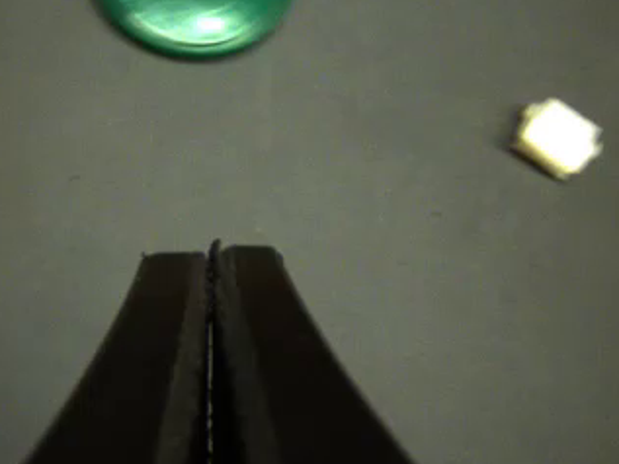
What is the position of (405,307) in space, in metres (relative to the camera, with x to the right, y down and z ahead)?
(0.029, 0.022, 0.362)

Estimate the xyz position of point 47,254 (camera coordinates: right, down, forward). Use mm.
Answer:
(-76, 7, 340)

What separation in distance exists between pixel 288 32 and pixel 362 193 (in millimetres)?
60

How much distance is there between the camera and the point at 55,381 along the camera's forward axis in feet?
1.075

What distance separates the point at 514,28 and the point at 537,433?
13.7 cm

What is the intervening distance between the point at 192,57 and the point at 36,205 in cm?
7.1

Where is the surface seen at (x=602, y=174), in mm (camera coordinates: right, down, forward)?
(94, -19, 395)

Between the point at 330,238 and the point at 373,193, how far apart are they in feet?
0.070

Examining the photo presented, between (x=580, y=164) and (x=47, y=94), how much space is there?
0.168 m

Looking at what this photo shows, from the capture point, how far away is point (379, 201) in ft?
1.222

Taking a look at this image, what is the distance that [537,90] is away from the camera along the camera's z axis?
40.1cm

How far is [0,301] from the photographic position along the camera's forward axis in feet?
1.090

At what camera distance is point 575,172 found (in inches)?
15.46

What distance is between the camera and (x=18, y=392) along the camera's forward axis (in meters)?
0.324

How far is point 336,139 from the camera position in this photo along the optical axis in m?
0.377

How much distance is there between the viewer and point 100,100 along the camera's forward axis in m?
0.362

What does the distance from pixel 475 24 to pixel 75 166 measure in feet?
0.480

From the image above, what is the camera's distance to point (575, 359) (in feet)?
1.212
